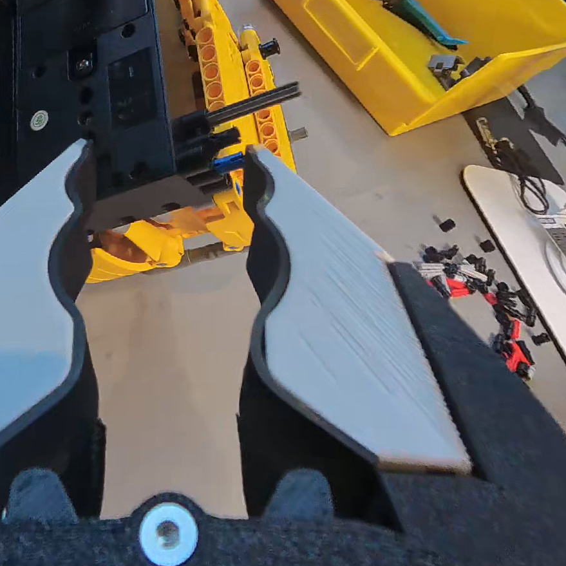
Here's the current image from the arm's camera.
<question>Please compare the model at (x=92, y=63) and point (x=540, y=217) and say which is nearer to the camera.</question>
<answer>The model at (x=92, y=63)</answer>
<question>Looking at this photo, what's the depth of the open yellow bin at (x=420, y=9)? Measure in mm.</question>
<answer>~594 millimetres</answer>
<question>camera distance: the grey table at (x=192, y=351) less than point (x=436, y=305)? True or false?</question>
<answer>False</answer>
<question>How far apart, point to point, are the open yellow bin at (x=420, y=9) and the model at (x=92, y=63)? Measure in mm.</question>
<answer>~554 millimetres</answer>
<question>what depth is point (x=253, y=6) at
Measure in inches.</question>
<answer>~17.1 inches</answer>
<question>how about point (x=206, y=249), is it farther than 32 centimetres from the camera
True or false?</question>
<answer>False</answer>
